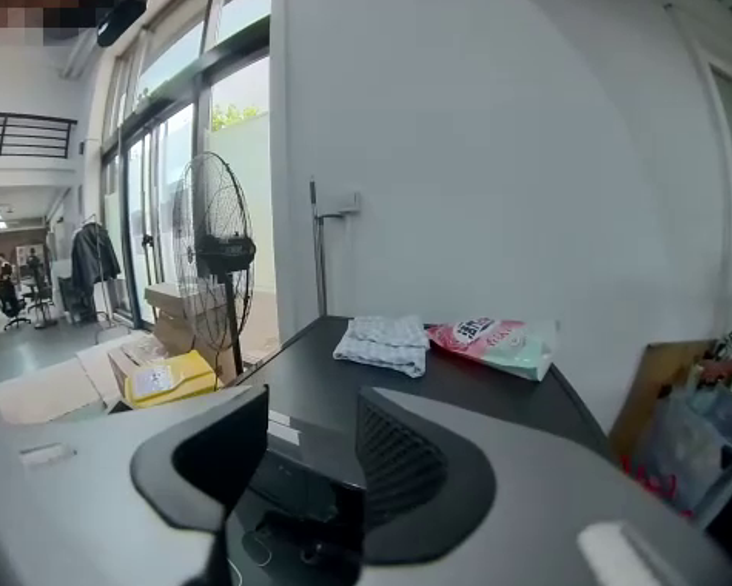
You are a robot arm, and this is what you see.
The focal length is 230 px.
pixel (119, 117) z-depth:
54 in
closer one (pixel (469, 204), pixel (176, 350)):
pixel (469, 204)
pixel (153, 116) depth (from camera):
48 in
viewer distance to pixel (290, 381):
15 in
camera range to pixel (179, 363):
32 in
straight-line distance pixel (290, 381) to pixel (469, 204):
31 in
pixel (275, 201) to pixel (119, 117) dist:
122 in
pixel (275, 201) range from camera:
36 in
